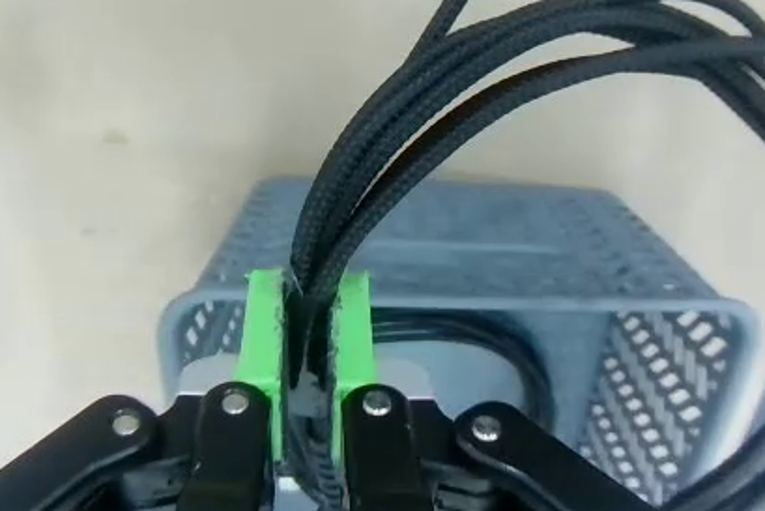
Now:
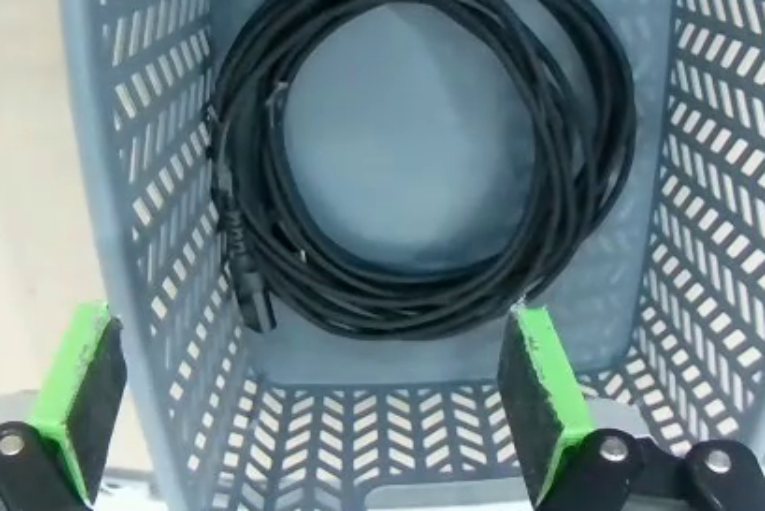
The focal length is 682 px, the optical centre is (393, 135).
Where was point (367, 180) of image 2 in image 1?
hidden
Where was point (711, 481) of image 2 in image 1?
on the gripper
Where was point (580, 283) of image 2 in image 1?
hidden
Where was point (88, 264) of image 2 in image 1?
hidden
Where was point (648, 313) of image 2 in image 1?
out of view
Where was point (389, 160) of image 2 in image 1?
hidden
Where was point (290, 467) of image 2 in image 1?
out of view
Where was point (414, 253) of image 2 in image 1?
hidden
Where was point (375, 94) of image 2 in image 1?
hidden
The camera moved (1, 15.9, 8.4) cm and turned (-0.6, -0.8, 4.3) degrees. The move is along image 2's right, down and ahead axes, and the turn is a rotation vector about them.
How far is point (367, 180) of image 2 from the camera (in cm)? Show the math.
Match in image 1: hidden, so can't triangulate
Depth ≈ 30.4 cm
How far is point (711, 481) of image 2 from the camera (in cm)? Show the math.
Match in image 1: it moves with the camera, so can't triangulate
Depth ≈ 8.0 cm
